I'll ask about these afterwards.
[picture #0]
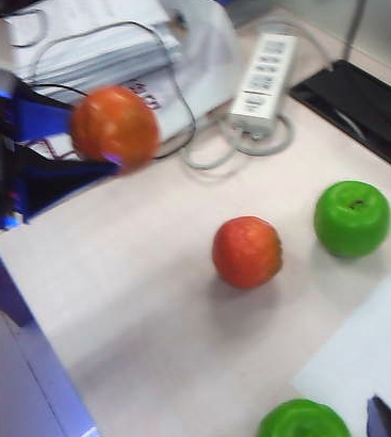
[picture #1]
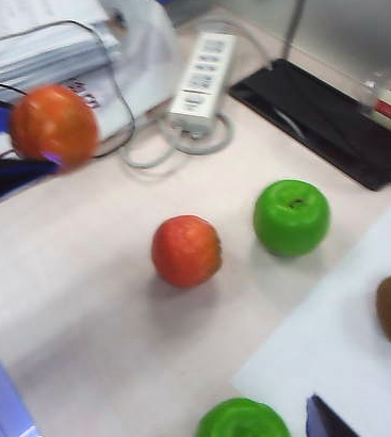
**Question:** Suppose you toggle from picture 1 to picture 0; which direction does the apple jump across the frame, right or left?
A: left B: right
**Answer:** B: right

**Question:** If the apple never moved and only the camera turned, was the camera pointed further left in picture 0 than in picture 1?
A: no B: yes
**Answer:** B: yes

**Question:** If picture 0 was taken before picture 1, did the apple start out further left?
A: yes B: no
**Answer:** B: no

